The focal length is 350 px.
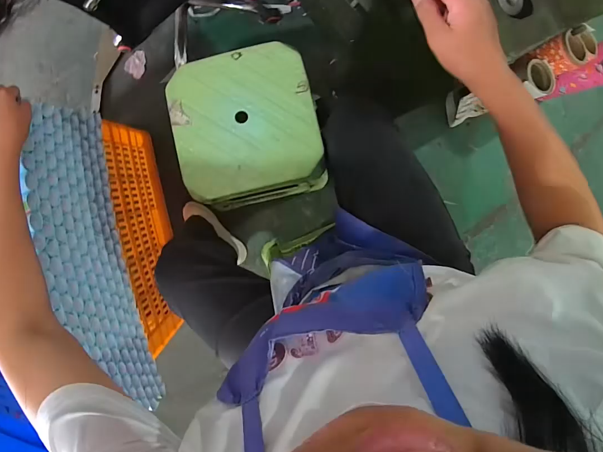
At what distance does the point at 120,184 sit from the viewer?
82.2cm

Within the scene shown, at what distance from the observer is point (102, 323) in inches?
20.60

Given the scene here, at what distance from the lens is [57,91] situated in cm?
103.3

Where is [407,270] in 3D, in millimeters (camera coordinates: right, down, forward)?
(102, 44, 320)

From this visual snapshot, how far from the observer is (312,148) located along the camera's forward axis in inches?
24.51

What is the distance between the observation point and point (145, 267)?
865 mm

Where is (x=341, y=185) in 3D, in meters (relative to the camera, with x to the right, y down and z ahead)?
(0.071, -0.071, 0.599)

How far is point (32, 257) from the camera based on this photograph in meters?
0.288

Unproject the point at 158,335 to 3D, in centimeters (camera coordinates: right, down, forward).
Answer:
(-39.3, 31.0, 86.7)

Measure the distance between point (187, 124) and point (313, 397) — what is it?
548 mm

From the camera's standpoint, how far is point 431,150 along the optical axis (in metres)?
1.223

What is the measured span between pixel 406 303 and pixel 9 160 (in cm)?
44.0

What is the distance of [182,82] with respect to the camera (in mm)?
600

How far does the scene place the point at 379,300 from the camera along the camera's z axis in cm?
29.3
